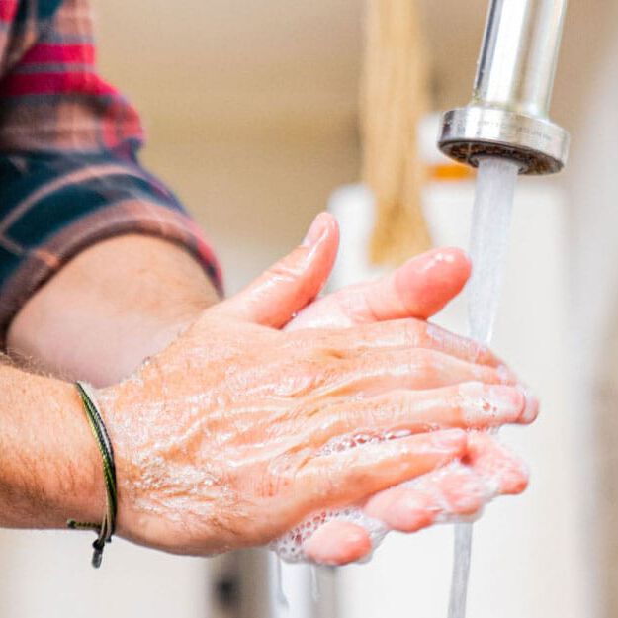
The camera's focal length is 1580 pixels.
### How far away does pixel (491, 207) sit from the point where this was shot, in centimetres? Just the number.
70.6

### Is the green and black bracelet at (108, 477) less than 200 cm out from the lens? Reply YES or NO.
YES

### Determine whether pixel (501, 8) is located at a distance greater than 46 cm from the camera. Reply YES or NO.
YES

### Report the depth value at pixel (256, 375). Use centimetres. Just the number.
75.5

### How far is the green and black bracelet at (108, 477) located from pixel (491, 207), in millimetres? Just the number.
212

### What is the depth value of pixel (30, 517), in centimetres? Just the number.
73.1

